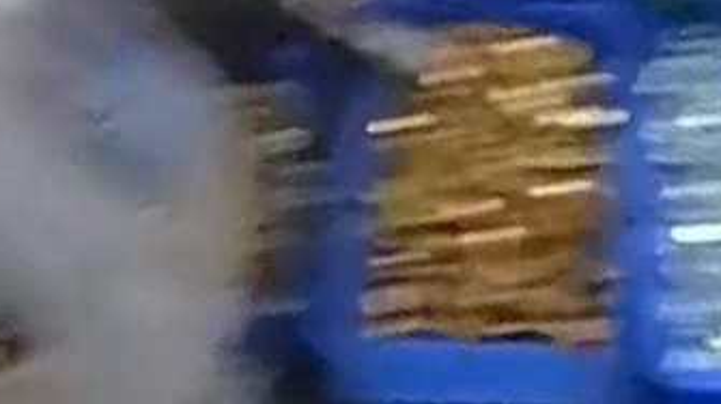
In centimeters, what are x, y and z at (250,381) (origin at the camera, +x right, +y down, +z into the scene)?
(-4.1, 6.7, 64.1)

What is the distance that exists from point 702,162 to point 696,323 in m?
0.07

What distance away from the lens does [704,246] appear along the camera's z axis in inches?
24.89

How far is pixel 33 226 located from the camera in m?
0.62

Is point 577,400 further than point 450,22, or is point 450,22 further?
point 450,22

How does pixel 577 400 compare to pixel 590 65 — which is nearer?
pixel 577 400

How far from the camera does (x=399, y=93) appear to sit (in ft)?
2.22

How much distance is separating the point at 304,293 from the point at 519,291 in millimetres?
81

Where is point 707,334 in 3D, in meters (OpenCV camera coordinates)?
(0.125, 0.048, 0.616)

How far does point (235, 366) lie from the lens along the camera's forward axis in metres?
0.64

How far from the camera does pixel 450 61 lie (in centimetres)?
68.8

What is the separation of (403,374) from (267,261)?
0.219 ft

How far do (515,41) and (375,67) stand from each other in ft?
0.21

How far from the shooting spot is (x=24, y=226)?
0.62m

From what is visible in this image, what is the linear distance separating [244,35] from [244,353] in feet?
0.40

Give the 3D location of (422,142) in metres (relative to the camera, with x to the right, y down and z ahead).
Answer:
(0.025, -0.023, 0.670)

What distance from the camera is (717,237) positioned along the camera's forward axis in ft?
2.08

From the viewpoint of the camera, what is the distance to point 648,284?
24.79 inches

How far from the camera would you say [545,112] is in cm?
68.6

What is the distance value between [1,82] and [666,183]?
250mm
